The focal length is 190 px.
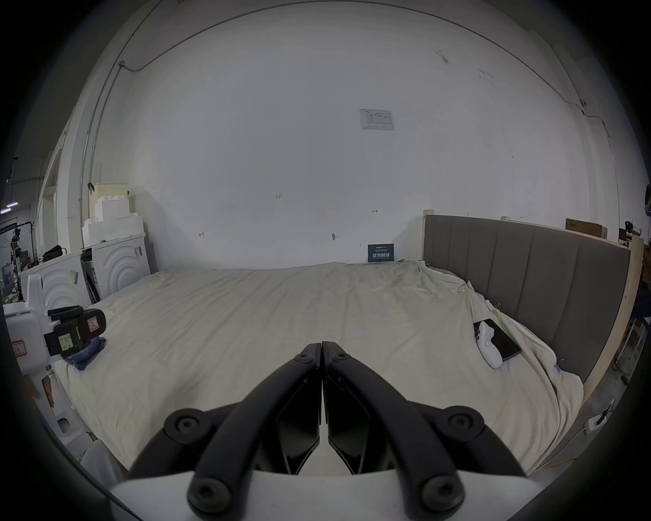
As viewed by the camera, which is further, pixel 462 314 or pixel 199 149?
pixel 199 149

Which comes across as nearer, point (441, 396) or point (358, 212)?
point (441, 396)

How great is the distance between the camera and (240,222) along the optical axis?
1.210m

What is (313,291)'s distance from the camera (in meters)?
0.794

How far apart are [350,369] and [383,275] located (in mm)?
883

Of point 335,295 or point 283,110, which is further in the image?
point 283,110

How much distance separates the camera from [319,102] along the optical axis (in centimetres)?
99.8

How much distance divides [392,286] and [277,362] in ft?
1.806

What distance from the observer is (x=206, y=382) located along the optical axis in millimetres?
316

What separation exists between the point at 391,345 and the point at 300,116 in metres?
1.341

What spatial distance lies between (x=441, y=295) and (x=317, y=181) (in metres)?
0.934

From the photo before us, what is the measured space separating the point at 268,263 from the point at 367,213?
2.402 ft

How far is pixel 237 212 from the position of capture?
1195 millimetres

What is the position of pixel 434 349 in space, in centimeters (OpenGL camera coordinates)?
(26.0, -21.4, -38.5)

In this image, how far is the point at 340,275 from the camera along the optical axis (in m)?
0.965

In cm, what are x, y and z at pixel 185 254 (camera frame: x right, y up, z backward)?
(-112.0, 5.3, -127.8)

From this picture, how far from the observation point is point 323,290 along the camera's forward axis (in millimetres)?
805

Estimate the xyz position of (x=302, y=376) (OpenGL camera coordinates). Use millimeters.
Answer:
(-10, -48, -71)

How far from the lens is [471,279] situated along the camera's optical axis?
612 millimetres

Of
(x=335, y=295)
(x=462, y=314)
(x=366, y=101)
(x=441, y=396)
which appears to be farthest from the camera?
(x=366, y=101)

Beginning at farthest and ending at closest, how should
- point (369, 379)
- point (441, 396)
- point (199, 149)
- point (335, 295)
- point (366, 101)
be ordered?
point (199, 149), point (366, 101), point (335, 295), point (441, 396), point (369, 379)

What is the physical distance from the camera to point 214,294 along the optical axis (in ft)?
2.527

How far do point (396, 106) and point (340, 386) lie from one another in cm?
150.3
